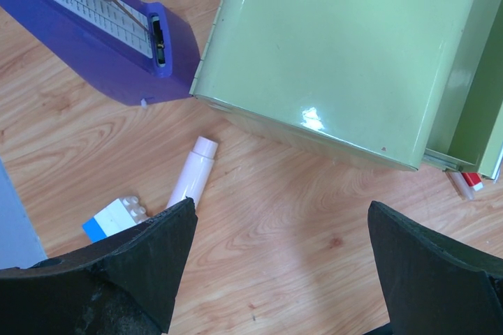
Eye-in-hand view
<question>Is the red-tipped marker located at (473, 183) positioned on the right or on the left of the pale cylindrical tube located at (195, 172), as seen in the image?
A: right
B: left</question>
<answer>A: right</answer>
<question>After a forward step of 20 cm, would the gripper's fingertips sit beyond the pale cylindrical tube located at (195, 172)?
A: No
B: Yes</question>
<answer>B: Yes</answer>
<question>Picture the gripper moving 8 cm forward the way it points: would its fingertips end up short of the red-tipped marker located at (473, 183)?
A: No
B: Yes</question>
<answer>B: Yes</answer>
